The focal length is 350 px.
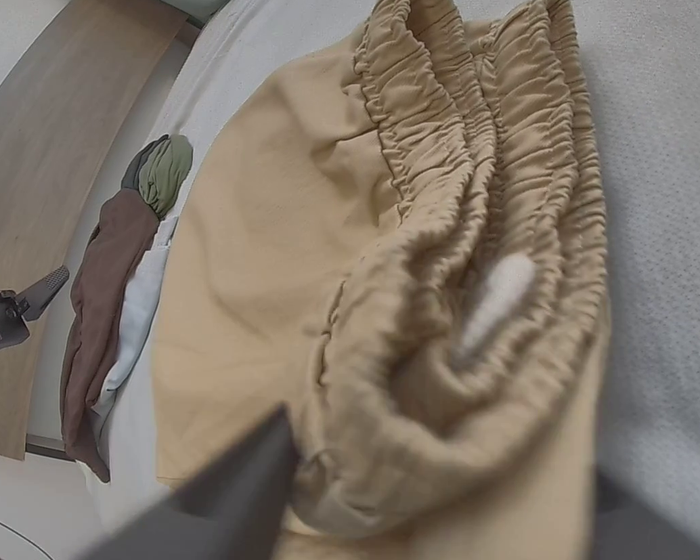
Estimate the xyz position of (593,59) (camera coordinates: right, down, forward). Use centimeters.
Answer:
(8.1, -7.2, 8.5)

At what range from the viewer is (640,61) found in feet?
0.239

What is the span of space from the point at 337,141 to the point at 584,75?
0.108 metres

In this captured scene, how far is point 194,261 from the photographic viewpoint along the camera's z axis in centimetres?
21.4

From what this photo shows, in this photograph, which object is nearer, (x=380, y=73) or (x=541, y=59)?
(x=541, y=59)

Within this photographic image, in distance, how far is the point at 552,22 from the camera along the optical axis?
96mm

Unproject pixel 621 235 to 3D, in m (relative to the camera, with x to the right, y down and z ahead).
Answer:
(0.073, -0.009, 0.078)

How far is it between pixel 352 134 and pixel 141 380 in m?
0.342

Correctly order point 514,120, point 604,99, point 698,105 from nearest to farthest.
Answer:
point 698,105, point 604,99, point 514,120

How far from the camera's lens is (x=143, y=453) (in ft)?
0.936

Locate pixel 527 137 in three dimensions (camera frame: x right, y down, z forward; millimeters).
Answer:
(60, -47, 102)

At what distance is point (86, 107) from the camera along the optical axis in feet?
2.753

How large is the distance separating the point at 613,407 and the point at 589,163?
0.240 feet

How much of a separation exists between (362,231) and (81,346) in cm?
49.5

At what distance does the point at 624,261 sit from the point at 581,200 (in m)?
0.025

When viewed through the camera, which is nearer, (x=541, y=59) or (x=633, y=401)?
(x=633, y=401)

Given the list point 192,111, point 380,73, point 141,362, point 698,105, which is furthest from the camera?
point 192,111

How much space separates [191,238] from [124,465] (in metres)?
0.283

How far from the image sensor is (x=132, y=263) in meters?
0.416

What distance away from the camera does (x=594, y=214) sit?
88 millimetres

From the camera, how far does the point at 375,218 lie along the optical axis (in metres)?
0.152

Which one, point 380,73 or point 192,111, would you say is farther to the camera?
point 192,111

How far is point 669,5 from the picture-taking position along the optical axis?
0.064 meters
